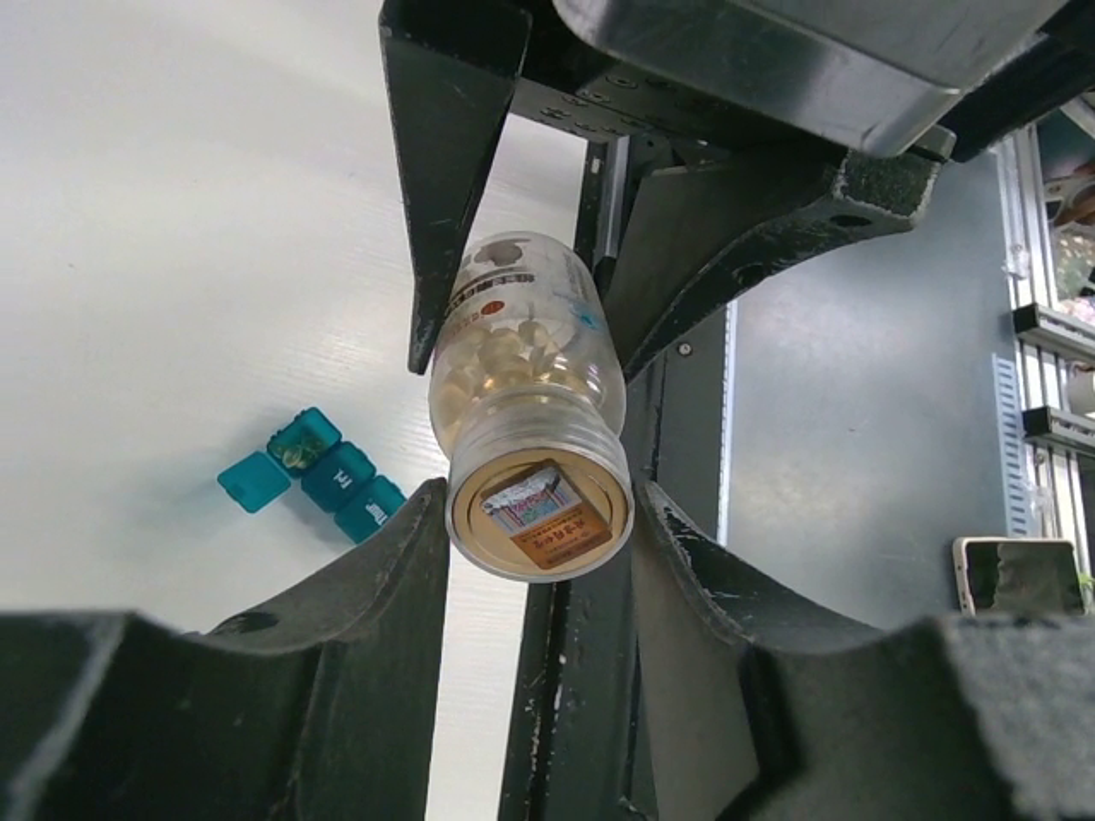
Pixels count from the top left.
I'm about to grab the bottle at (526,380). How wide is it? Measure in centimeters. It's about 5.1 centimetres across.
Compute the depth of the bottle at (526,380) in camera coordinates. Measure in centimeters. Close to 15.6 centimetres.
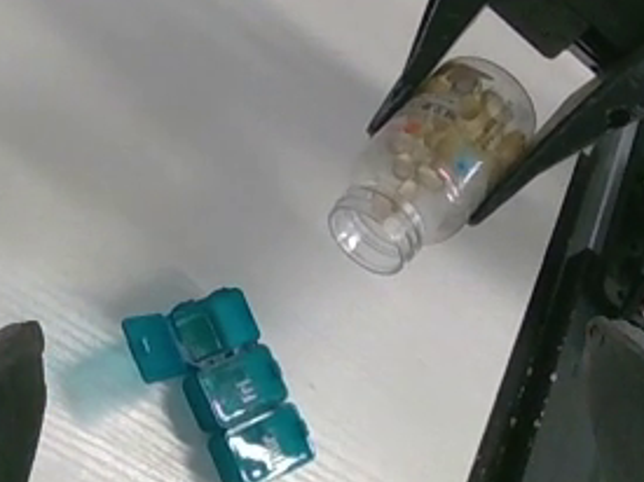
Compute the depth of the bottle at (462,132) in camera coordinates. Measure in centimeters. Close to 35.6 centimetres.
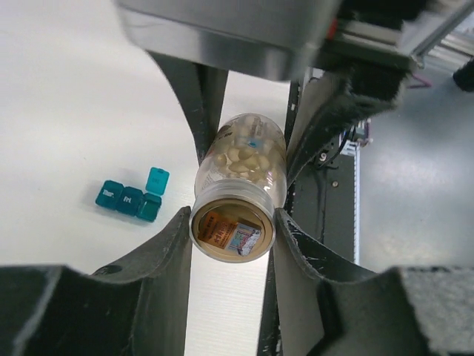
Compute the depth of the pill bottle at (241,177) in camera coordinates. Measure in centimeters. Close to 14.1 centimetres.
